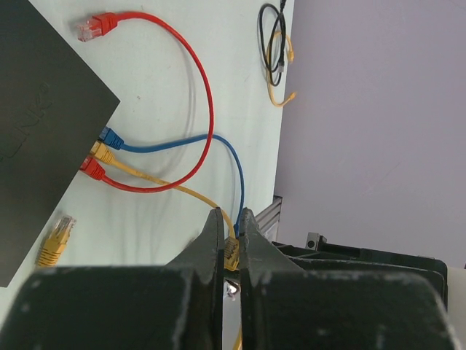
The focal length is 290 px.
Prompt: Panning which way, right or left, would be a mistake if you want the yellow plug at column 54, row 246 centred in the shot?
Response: right

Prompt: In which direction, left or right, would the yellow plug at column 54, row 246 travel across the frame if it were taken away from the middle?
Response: left

